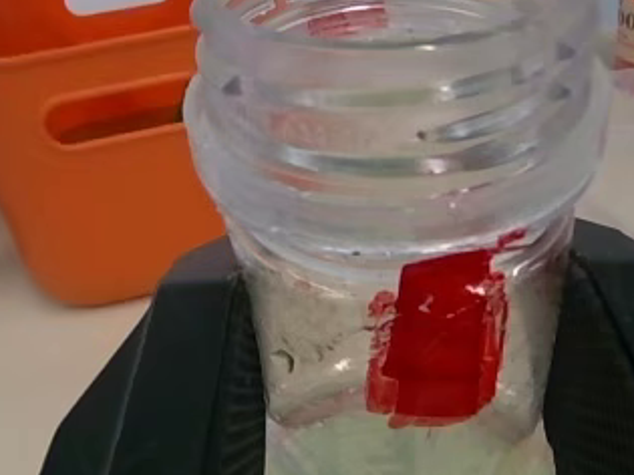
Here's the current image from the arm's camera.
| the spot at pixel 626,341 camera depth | 0.07 metres |
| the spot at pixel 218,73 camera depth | 0.07 metres |
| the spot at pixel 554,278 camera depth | 0.08 metres |
